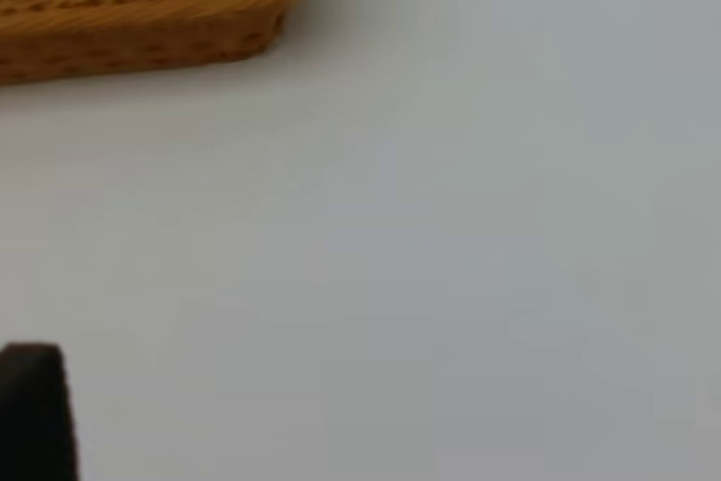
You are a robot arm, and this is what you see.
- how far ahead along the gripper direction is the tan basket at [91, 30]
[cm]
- Estimated 34.5cm.
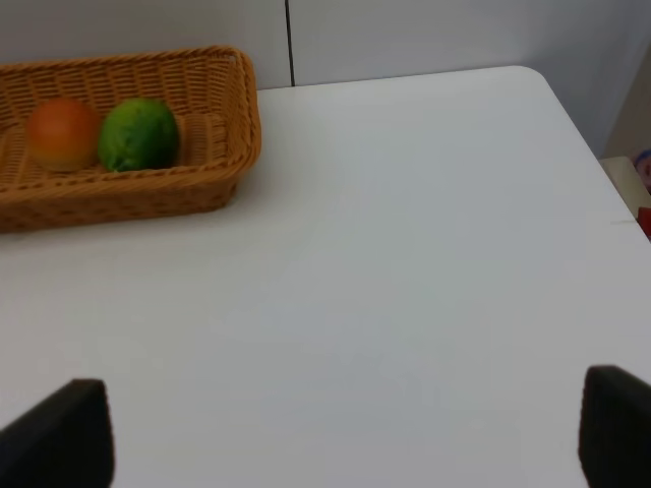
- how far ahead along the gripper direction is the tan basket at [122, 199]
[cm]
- Estimated 36.5cm.
